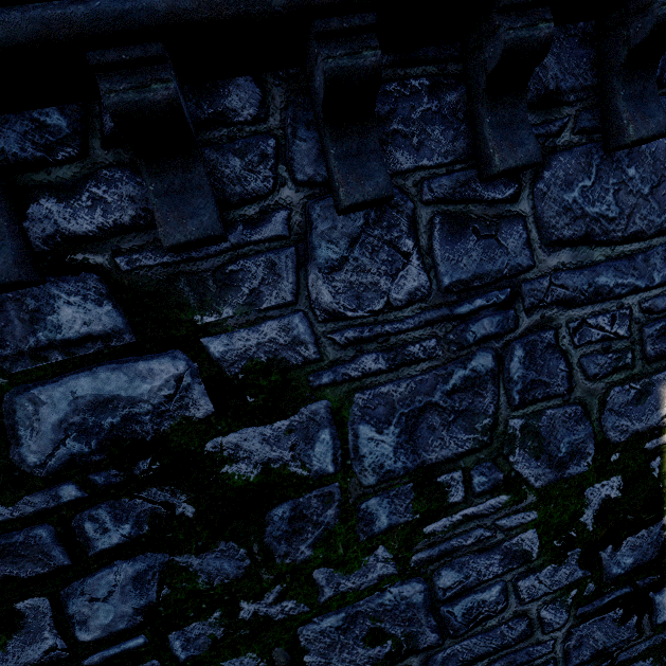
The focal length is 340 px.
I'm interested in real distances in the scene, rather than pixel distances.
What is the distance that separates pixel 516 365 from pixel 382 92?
6.87 ft

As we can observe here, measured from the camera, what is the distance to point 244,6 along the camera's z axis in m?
1.47

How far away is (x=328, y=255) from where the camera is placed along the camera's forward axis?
2.15 m

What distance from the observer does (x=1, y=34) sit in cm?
132

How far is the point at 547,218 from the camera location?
7.92 feet

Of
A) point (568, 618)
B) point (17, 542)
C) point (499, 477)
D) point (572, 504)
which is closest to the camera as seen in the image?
point (17, 542)

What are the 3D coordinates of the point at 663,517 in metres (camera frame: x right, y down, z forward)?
(3.11, 1.74, 3.20)

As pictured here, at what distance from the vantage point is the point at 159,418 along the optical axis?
2.12m

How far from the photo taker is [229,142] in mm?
1928

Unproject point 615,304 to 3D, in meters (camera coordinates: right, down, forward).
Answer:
(2.23, -0.23, 2.66)

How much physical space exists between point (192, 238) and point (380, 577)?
281 centimetres

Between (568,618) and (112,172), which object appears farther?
(568,618)

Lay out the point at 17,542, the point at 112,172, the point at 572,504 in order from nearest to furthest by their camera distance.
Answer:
the point at 112,172
the point at 17,542
the point at 572,504

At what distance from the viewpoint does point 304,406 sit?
90.4 inches

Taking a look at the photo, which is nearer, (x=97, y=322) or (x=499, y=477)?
(x=97, y=322)

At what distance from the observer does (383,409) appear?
95.2 inches

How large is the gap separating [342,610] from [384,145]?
3.38 metres

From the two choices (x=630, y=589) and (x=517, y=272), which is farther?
(x=630, y=589)

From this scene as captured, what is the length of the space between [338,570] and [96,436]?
76.8 inches

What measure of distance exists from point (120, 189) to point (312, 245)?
1.10m

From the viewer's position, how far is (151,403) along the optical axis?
2.10 metres

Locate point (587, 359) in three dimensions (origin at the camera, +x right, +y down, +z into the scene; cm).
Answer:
(203, 21, 270)

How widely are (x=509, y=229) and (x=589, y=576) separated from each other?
327cm
